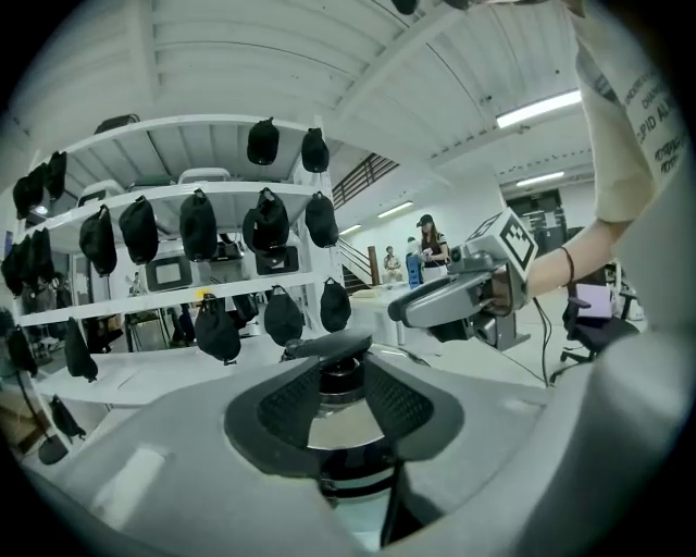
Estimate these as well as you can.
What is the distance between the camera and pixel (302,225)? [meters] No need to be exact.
About 1.11 metres.
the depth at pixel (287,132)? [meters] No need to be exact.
About 0.72 metres.
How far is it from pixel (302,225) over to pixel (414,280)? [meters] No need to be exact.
About 1.07 metres.
